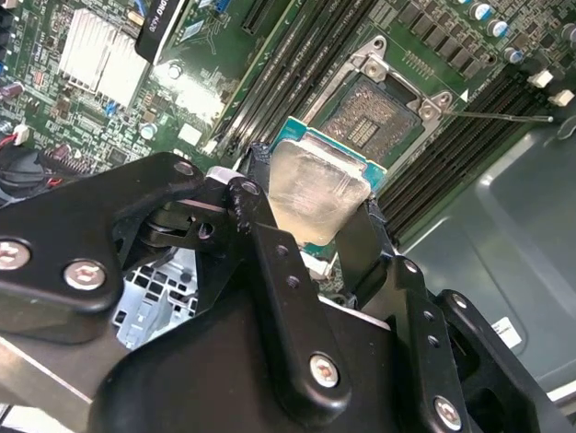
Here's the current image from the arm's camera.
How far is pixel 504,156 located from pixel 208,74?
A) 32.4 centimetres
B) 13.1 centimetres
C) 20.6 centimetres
C)
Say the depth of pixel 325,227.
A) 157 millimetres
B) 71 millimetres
A)
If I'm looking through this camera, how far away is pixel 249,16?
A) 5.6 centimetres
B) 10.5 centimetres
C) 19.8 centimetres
C)
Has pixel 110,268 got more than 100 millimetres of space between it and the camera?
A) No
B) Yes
A)
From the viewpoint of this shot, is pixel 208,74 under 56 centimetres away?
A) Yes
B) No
A)
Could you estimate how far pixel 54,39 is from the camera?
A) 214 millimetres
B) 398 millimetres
A)
